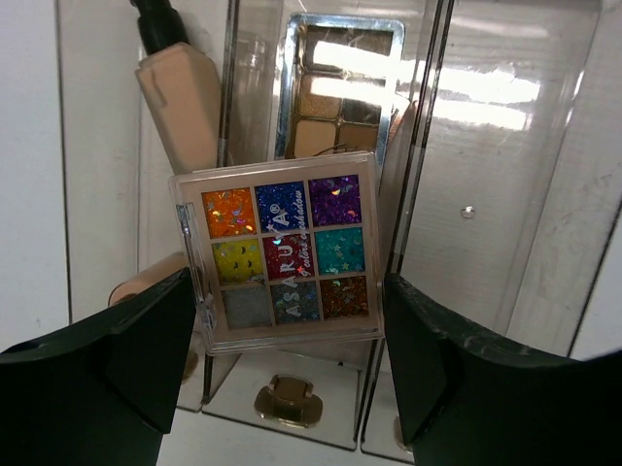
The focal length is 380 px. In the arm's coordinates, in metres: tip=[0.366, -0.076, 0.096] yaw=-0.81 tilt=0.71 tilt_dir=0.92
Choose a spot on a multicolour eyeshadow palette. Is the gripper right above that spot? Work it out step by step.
Multicolour eyeshadow palette: at (279, 235)
Spot straight below the gripper: (289, 279)
Error right in the picture ≈ -0.001 m
Error up in the picture ≈ 0.019 m
Picture right, in the arm's axes = (cos(yaw), sin(yaw)) = (cos(-0.81), sin(-0.81)) = (0.689, -0.724)
Picture up, in the arm's axes = (-sin(yaw), cos(yaw)) = (0.724, 0.689)
Move = error right × picture right + error up × picture up = -0.001 × (0.689, -0.724) + 0.019 × (0.724, 0.689) = (0.013, 0.014) m
Target = tip + move = (0.366, -0.076) + (0.013, 0.014) = (0.379, -0.062) m
Distance to move = √(0.013² + 0.014²) = 0.019 m
Lined up (within 0.02 m)? 0.019 < 0.02, so yes
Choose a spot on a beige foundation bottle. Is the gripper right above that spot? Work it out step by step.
Beige foundation bottle: at (178, 78)
Spot straight below the gripper: (289, 279)
Error right in the picture ≈ -0.062 m
Error up in the picture ≈ 0.085 m
Picture right, in the arm's axes = (cos(yaw), sin(yaw)) = (cos(-0.81), sin(-0.81)) = (0.689, -0.724)
Picture up, in the arm's axes = (-sin(yaw), cos(yaw)) = (0.724, 0.689)
Move = error right × picture right + error up × picture up = -0.062 × (0.689, -0.724) + 0.085 × (0.724, 0.689) = (0.019, 0.103) m
Target = tip + move = (0.366, -0.076) + (0.019, 0.103) = (0.385, 0.027) m
Distance to move = √(0.019² + 0.103²) = 0.105 m
Lined up (within 0.02 m)? 0.105 ≥ 0.02, so no
